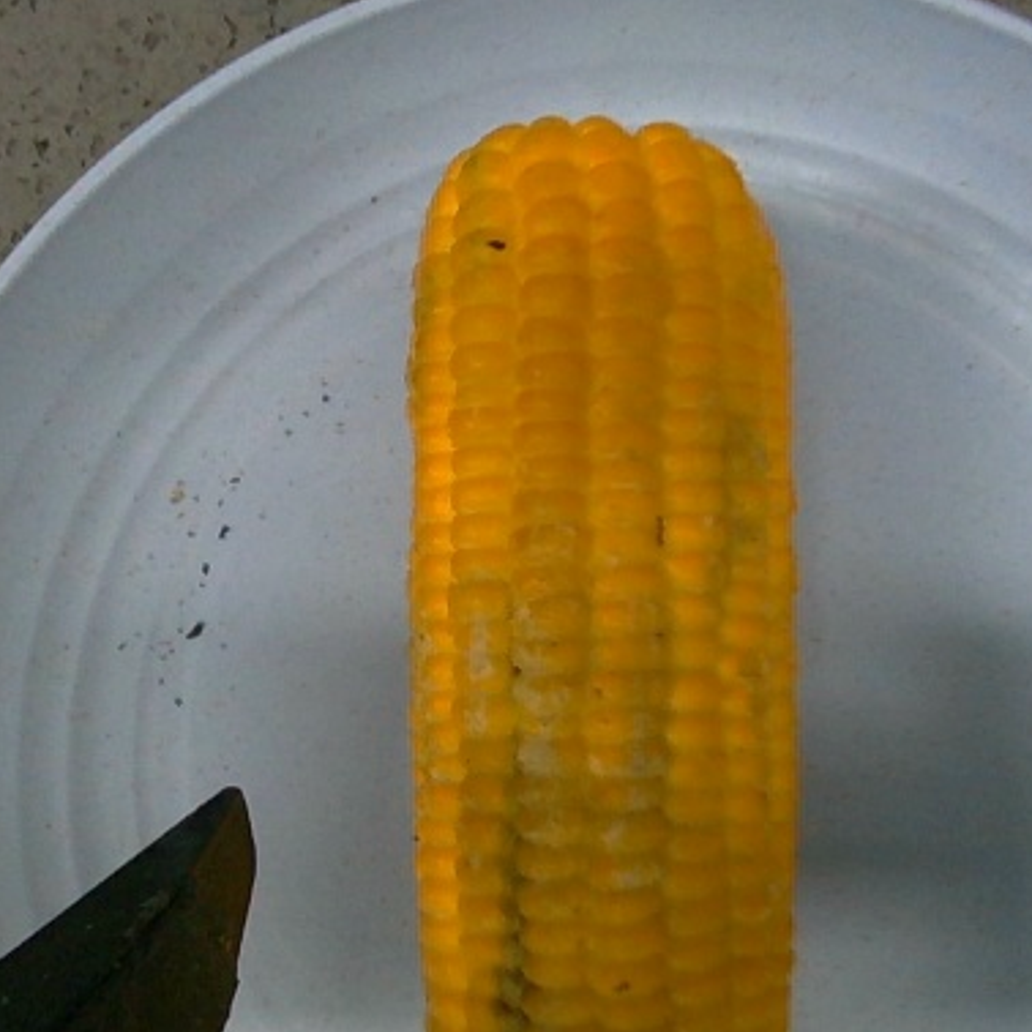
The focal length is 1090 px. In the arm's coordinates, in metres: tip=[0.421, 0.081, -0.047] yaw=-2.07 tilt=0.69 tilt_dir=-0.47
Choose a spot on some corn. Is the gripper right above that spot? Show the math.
Corn: at (599, 367)
Where the gripper would land: (668, 808)
Gap right in the picture: about -0.008 m
Gap up in the picture: about 0.048 m
Picture right, in the arm's axes = (cos(yaw), sin(yaw)) = (cos(-2.07), sin(-2.07)) = (-0.479, -0.878)
Picture up, in the arm's axes = (-sin(yaw), cos(yaw)) = (0.878, -0.479)
Move = gap right * picture right + gap up * picture up = -0.008 * (-0.479, -0.878) + 0.048 * (0.878, -0.479) = (0.046, -0.016) m
New position = tip + move = (0.421, 0.081) + (0.046, -0.016) = (0.467, 0.065) m
Length of the move = sqrt(0.046^2 + (-0.016)^2) = 0.049 m
Lined up (within 0.02 m)? 0.049 >= 0.02, so no
